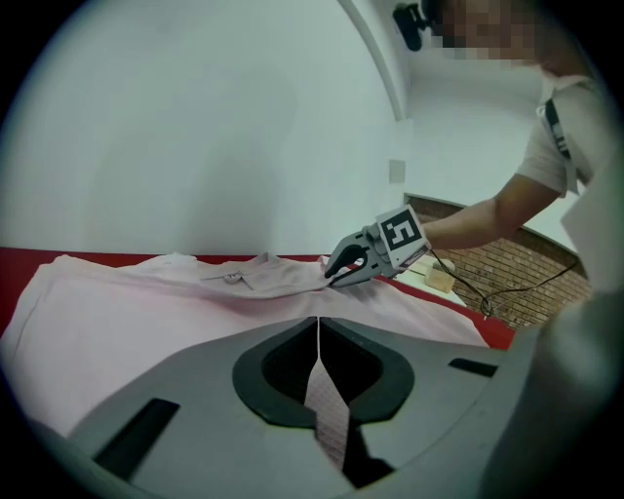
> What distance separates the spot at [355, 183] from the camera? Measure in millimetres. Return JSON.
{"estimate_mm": 751}
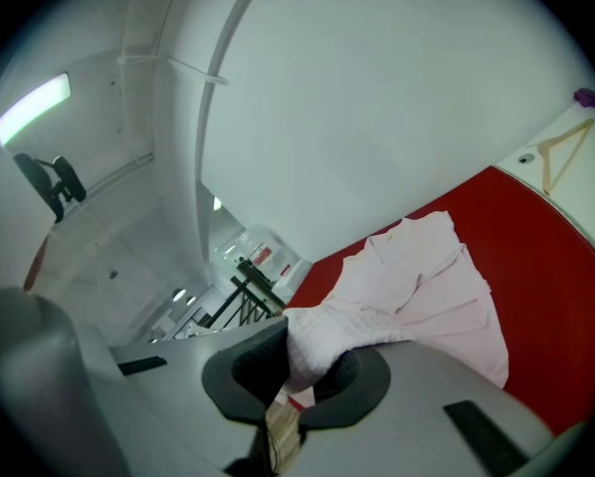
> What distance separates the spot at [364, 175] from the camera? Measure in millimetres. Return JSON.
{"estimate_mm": 613}
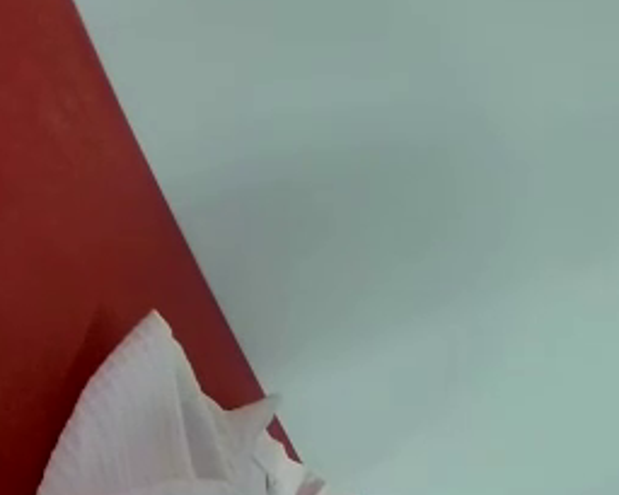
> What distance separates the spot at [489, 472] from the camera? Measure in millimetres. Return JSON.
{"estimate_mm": 639}
